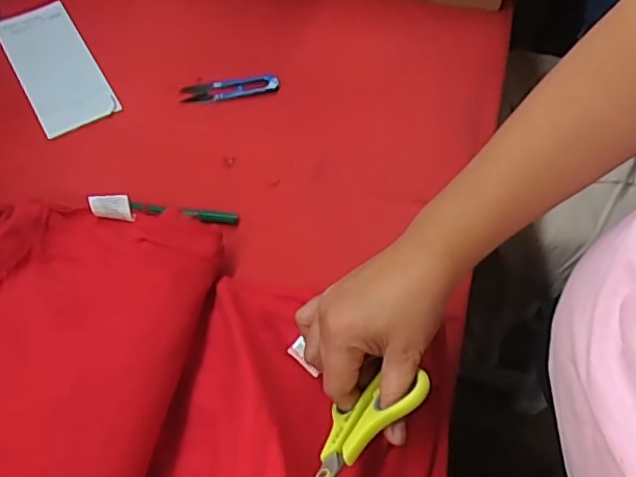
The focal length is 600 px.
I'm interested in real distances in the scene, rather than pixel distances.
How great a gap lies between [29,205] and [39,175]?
0.276 feet

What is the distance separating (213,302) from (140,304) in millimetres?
68

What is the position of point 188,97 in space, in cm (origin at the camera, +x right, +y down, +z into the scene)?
(-13.8, -15.0, 64.6)

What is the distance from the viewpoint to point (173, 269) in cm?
49.3

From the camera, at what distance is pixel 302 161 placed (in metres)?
0.597

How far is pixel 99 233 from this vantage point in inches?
20.64

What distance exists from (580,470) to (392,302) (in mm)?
154

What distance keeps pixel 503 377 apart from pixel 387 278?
0.821 metres

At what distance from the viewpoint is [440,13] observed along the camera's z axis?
2.341 feet

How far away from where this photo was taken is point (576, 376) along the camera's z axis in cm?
34.5

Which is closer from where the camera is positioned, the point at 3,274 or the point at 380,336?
the point at 380,336

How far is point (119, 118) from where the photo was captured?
62.5 cm

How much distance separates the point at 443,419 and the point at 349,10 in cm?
46.8

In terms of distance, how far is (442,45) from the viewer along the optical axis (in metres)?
0.691

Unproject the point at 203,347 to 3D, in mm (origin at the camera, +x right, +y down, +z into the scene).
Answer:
(-96, 92, 510)

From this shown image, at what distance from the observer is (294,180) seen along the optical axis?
59.1 centimetres

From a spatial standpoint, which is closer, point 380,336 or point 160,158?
point 380,336

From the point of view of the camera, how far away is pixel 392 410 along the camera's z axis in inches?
16.27

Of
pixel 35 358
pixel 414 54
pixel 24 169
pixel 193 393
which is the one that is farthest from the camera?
pixel 414 54

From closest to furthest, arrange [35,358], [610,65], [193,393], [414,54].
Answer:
[610,65], [35,358], [193,393], [414,54]

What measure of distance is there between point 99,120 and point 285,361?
1.063 ft

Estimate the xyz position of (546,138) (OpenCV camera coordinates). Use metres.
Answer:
(0.152, -0.067, 0.395)

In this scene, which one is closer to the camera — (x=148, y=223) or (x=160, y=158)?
(x=148, y=223)
